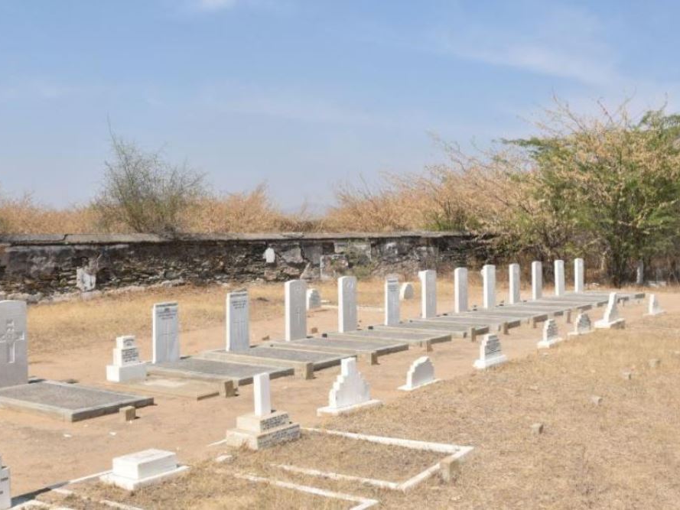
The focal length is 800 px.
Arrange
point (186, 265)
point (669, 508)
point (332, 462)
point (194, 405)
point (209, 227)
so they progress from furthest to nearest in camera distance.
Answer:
point (209, 227) > point (186, 265) > point (194, 405) > point (332, 462) > point (669, 508)

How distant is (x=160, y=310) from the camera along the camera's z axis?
1044 centimetres

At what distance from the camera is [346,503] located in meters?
4.86

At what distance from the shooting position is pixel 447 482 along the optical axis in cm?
522

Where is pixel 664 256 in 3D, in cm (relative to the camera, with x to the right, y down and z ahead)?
(947, 4, 2310)

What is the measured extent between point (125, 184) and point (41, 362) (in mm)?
8883

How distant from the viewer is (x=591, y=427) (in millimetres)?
6499

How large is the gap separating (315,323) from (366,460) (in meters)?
9.29

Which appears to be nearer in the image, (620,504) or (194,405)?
(620,504)

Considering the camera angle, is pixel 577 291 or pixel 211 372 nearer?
pixel 211 372

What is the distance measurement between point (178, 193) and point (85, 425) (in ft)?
41.9

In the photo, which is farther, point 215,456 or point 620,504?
point 215,456

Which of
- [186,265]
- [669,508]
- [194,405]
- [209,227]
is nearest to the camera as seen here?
[669,508]

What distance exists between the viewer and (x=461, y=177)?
2611cm

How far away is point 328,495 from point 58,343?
340 inches

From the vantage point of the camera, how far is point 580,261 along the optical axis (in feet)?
65.6

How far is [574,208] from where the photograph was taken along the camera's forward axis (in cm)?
2223

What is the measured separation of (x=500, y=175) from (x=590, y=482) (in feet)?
67.7

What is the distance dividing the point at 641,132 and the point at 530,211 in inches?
151

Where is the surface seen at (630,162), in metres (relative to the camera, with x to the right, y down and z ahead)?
(7.66, -2.44, 20.87)

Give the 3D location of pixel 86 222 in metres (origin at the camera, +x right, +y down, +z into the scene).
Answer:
(-7.08, -0.92, 22.40)

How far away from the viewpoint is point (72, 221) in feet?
76.4

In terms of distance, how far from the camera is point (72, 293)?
1631 centimetres
